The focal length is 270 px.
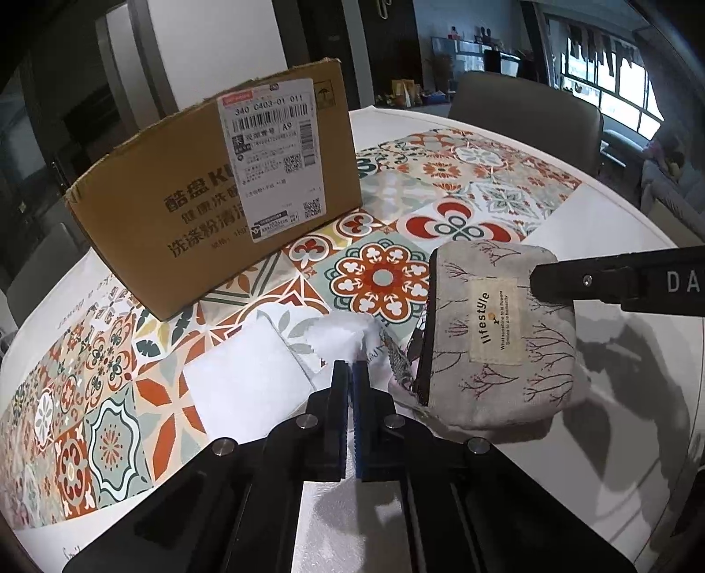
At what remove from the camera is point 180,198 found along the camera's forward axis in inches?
6.13

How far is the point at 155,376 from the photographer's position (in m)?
0.17

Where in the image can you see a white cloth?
[343, 335]

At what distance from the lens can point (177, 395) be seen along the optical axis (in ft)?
0.53

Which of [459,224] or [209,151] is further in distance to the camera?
[459,224]

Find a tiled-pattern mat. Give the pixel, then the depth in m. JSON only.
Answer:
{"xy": [440, 199], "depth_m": 0.261}

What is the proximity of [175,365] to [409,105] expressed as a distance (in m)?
2.55

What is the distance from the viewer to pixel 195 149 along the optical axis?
141 mm

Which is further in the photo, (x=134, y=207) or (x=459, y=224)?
(x=459, y=224)

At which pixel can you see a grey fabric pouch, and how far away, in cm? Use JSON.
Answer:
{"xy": [502, 335], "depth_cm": 11.6}

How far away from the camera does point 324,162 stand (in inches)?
8.22

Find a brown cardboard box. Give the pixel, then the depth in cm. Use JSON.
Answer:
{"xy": [211, 207], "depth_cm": 17.6}

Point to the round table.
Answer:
[617,247]

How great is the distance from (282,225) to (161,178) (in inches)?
4.41

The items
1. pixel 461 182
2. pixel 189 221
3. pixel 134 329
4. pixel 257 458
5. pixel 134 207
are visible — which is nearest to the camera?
pixel 257 458

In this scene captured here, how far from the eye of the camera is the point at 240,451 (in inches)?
2.61

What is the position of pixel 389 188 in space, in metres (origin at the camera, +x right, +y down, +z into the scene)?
(0.046, -0.127, 0.288)

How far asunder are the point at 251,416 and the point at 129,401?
0.419ft

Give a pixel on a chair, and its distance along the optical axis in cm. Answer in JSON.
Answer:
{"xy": [524, 106], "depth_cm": 35.5}

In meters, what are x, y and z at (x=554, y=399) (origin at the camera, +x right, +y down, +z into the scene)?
(0.095, 0.046, 0.093)

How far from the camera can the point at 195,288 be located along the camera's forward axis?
0.21m

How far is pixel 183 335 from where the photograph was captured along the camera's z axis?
0.643ft

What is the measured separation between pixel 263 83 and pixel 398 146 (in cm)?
29.1
